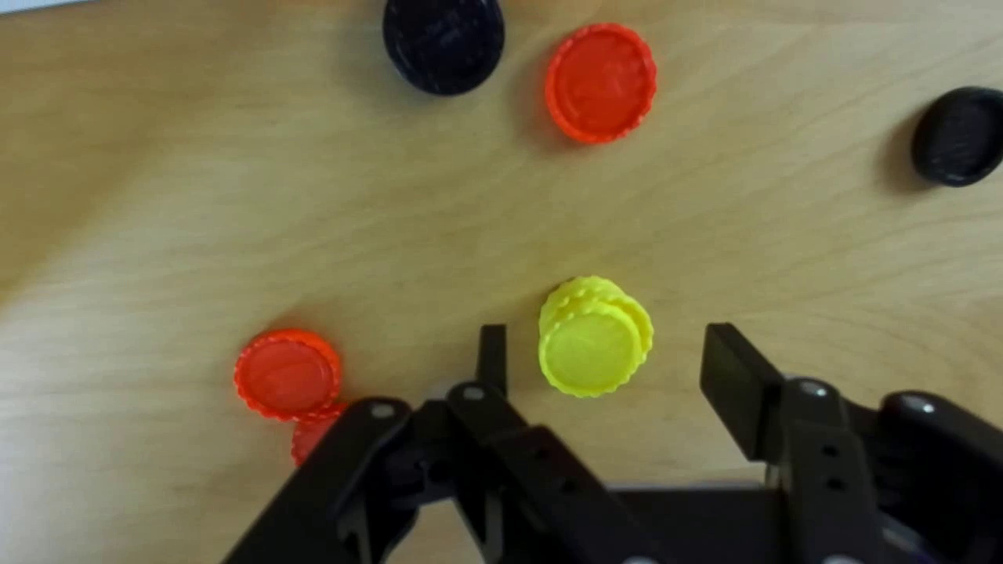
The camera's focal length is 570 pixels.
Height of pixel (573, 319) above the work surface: 1.9 centimetres
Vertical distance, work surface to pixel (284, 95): 0.0 centimetres
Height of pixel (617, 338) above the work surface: 2.0 centimetres
